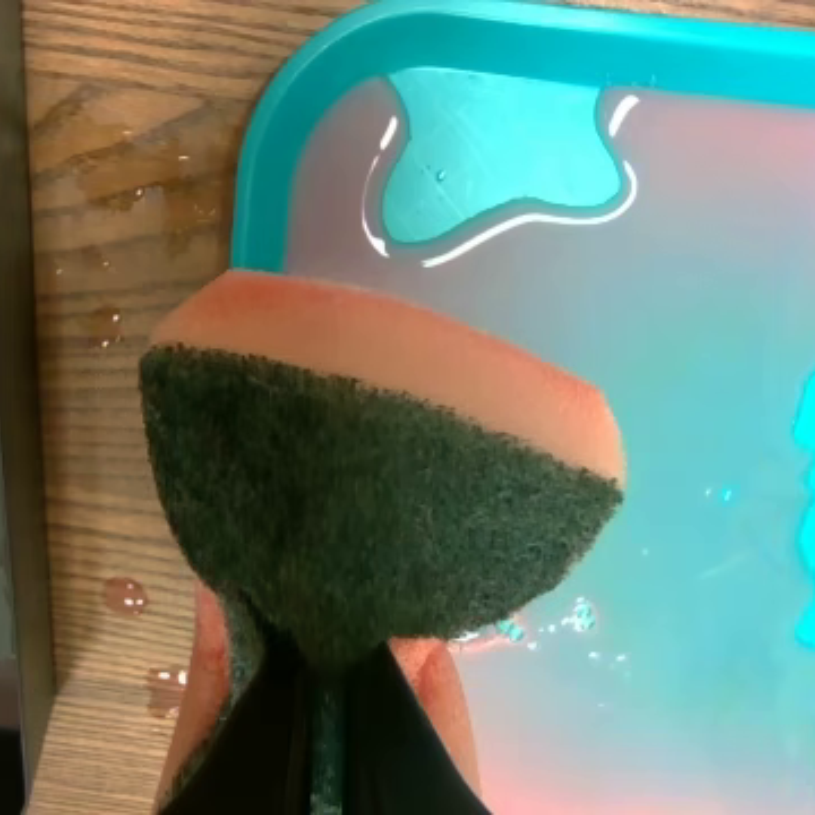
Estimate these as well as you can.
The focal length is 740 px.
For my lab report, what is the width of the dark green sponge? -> Roughly 3.1 cm.
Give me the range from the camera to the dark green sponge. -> Roughly 8.1 cm.
